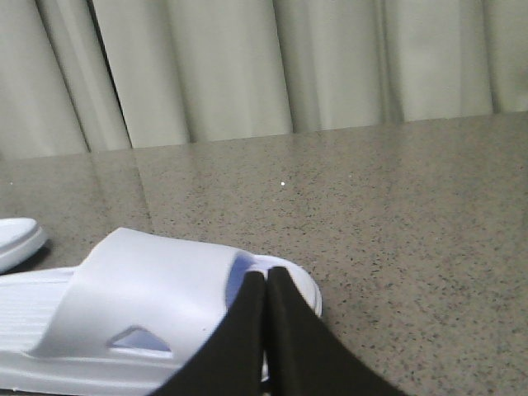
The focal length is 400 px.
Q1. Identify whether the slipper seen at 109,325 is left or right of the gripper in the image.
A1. Left, that's it.

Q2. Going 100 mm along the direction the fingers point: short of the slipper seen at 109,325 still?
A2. No.

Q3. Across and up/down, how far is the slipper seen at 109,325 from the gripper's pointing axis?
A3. The gripper should go 75 mm left and 57 mm down.

